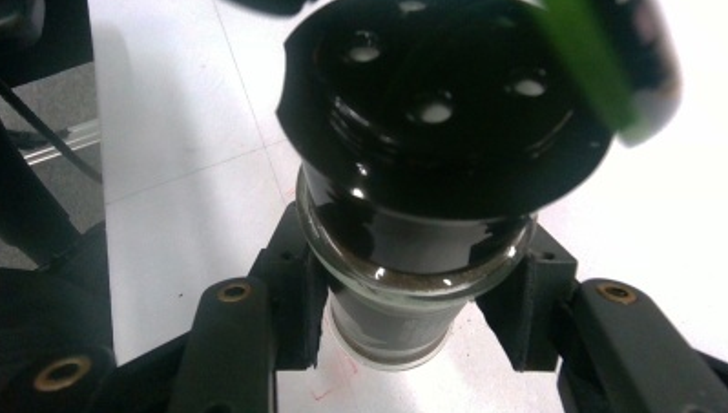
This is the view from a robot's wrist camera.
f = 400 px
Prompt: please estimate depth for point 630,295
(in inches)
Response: 2.7 in

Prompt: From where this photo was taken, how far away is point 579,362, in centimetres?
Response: 6.8 cm

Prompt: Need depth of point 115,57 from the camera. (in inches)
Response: 12.6 in

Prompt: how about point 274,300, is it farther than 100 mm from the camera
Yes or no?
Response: No

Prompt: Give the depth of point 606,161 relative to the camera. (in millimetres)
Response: 239 mm

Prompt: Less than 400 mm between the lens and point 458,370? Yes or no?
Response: Yes

